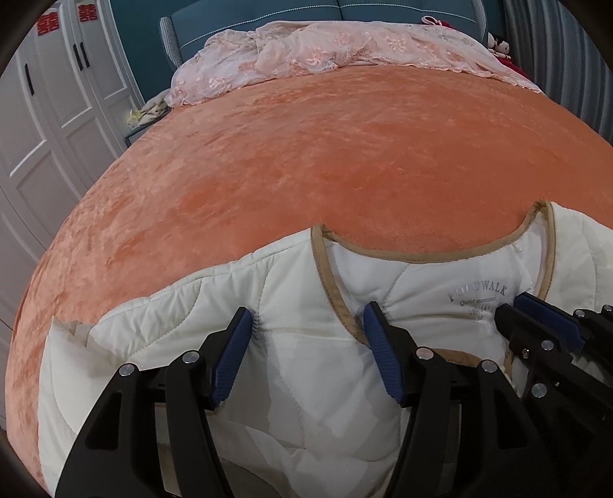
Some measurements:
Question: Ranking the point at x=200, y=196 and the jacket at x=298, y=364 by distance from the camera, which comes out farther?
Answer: the point at x=200, y=196

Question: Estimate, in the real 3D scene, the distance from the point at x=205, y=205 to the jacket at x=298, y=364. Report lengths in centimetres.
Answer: 15.4 cm

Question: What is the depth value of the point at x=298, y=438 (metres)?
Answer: 0.072 m

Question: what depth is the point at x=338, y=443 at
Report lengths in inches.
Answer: 2.7 in

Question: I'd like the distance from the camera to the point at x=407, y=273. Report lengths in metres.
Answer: 0.112 m

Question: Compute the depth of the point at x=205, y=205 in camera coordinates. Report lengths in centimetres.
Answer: 19.0 cm

